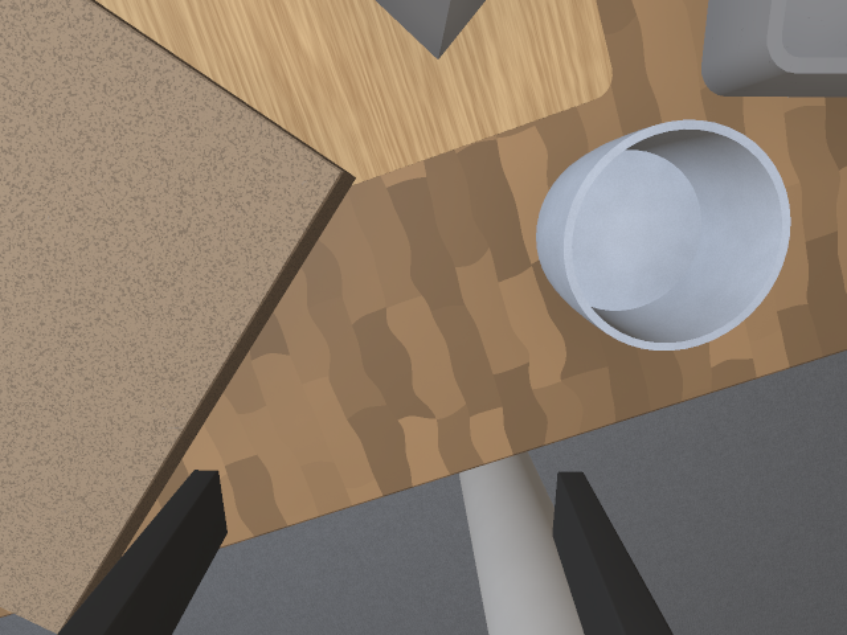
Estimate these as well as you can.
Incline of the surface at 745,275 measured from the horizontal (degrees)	89°
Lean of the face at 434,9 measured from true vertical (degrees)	0°
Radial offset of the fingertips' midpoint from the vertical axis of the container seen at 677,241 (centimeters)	12 centimetres
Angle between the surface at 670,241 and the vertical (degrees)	90°
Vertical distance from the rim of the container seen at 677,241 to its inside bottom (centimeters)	5 centimetres
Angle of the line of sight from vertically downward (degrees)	13°
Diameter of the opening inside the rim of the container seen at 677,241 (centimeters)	8 centimetres
